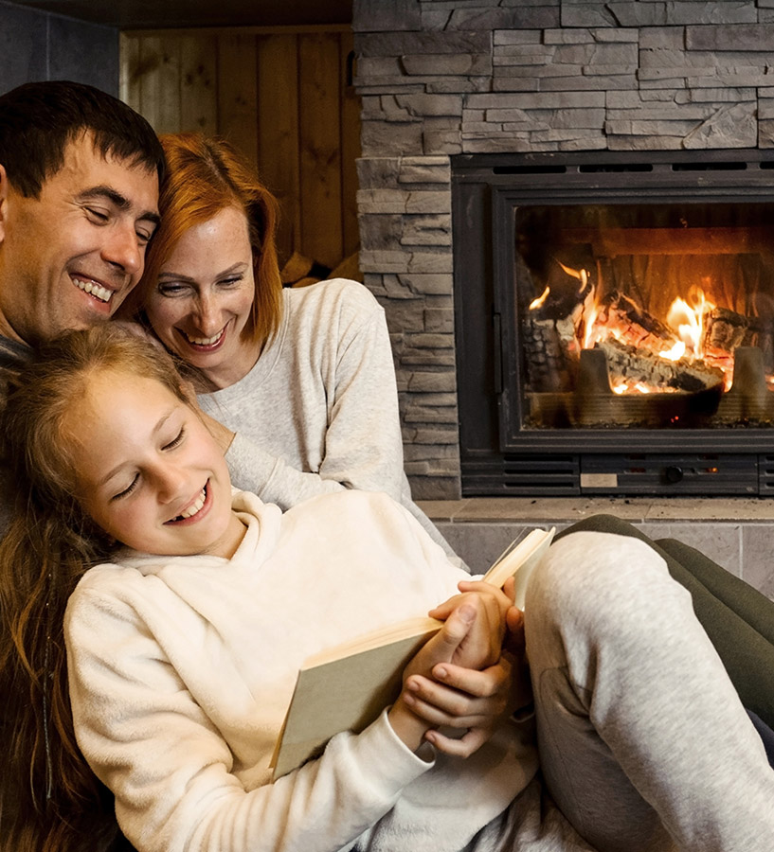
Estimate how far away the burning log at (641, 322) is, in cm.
252.3
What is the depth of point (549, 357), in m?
2.531
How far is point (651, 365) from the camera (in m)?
2.514
